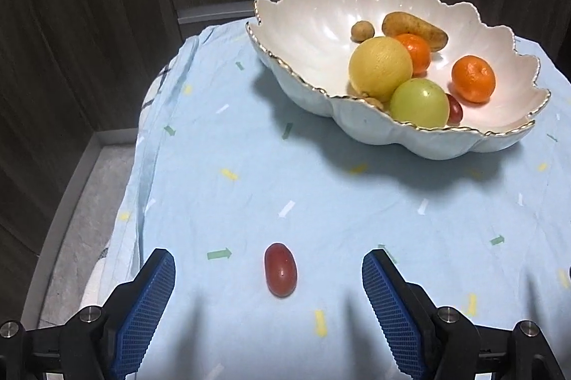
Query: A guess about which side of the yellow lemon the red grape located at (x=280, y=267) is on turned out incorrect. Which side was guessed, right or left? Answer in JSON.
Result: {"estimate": "right"}
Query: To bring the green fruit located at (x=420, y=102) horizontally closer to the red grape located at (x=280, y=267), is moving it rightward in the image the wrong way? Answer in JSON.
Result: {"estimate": "yes"}
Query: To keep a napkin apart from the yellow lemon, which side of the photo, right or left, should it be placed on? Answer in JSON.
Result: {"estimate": "left"}
